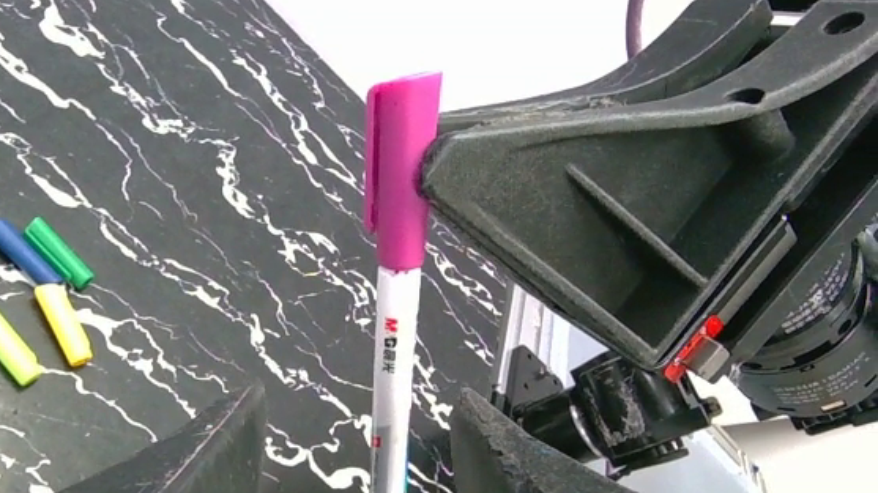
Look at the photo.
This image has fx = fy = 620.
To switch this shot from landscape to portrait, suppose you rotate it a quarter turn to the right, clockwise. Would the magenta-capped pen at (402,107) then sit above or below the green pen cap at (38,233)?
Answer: Below
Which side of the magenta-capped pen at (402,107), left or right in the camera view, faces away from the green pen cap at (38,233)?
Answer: Right
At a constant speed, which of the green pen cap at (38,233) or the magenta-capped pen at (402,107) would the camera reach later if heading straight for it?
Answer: The green pen cap
